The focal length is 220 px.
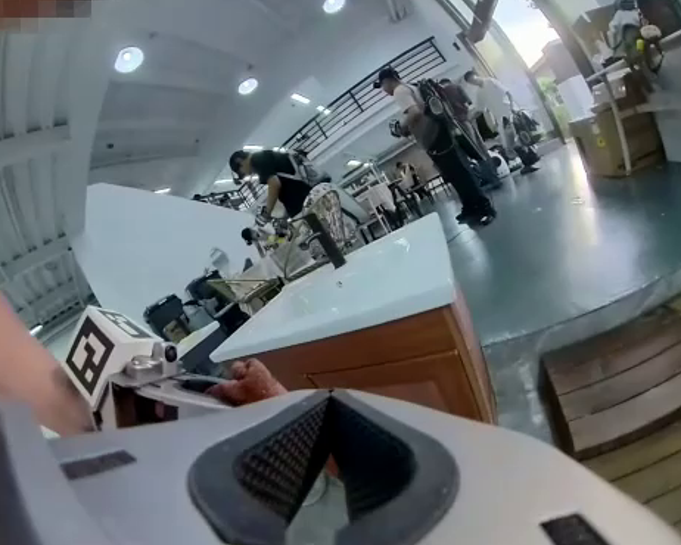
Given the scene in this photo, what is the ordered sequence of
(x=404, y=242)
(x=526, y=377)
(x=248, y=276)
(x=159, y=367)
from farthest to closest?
1. (x=248, y=276)
2. (x=526, y=377)
3. (x=404, y=242)
4. (x=159, y=367)

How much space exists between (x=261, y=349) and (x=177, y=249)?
4088mm

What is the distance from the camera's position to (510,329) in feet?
2.145

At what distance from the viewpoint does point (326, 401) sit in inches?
3.70

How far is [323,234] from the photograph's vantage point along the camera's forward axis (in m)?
0.632

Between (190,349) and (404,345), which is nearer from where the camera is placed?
(404,345)

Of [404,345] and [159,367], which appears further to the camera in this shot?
[404,345]

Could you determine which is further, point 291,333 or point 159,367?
point 291,333

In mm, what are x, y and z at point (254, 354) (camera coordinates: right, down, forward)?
(-183, 172, 434)

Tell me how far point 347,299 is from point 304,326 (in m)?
0.083

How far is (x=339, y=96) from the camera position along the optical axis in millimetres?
4940

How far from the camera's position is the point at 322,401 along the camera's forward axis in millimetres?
92

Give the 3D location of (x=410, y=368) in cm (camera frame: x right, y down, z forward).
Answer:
(10.3, 14.1, 30.1)

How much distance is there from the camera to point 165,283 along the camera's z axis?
301.3cm

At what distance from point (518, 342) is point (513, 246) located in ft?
2.536

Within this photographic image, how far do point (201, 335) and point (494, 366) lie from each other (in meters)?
1.469

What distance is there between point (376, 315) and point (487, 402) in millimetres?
232

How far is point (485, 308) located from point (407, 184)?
2.430 m

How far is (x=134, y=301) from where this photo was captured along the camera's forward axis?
251.9cm

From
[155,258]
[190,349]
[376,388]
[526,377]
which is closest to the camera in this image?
[376,388]

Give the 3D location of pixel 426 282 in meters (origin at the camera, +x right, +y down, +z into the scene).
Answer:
(0.104, 0.011, 0.260)

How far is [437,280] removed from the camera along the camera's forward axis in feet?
0.816

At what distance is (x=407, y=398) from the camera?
1.084 feet
